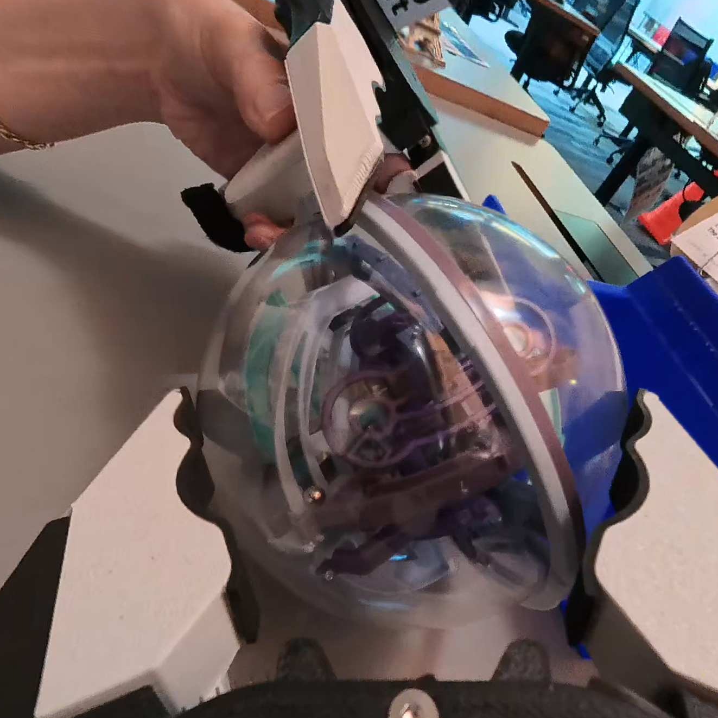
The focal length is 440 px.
Compared with the point at (150, 404), is the point at (305, 249) closer to the camera?
yes

how far away is the point at (186, 649) from the camera in this shot
(in centimeters)
6 centimetres

distance camera the point at (612, 295)
(in centimeters)
40 centimetres

the depth at the point at (648, 509)? (in centimeters)
7 centimetres

